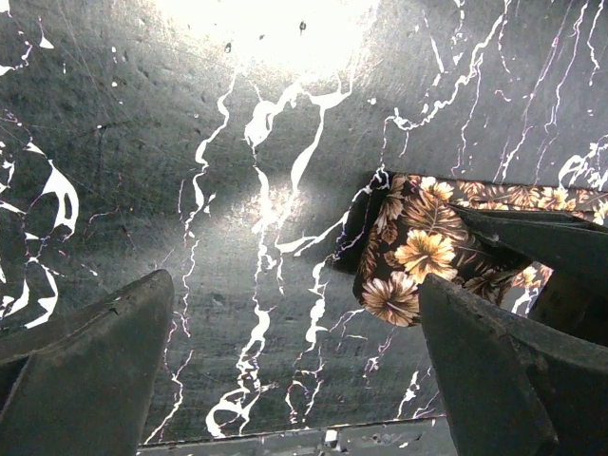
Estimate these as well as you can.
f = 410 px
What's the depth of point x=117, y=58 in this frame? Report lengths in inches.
6.1
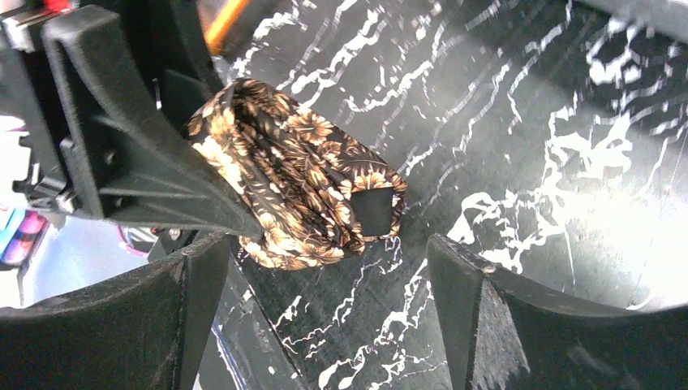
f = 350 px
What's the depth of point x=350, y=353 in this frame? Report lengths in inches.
11.0
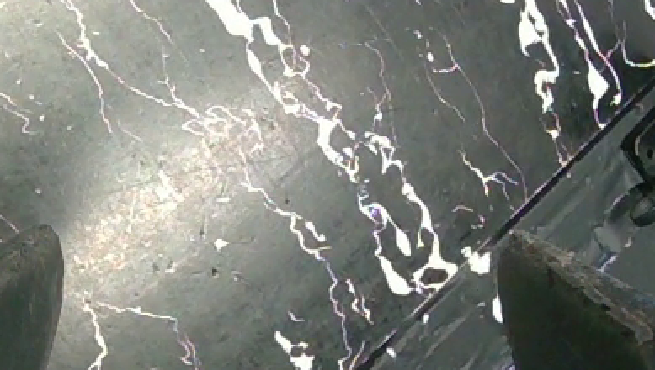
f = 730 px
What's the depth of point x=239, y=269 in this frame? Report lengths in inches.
13.1
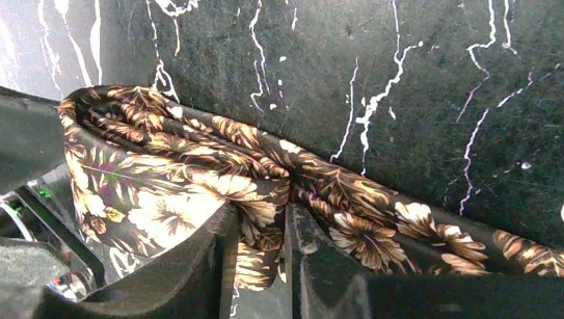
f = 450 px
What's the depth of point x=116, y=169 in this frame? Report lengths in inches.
5.9
